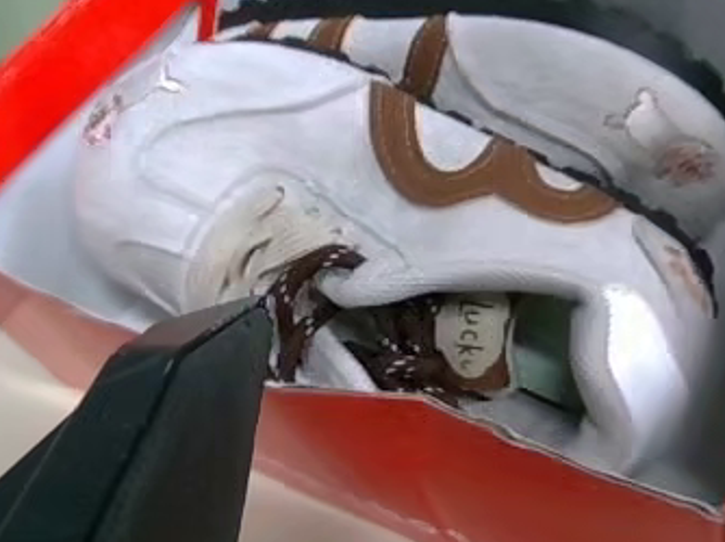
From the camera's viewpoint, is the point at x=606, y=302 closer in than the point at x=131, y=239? yes
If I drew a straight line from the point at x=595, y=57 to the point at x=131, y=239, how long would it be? 11.3 cm
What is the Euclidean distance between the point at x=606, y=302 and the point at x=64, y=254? 14.2 cm
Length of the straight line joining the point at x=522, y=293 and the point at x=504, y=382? 1.8 cm
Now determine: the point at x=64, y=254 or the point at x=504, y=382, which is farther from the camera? the point at x=64, y=254
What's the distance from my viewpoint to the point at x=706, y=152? 19.1 cm
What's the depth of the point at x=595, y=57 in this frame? 19.4 cm
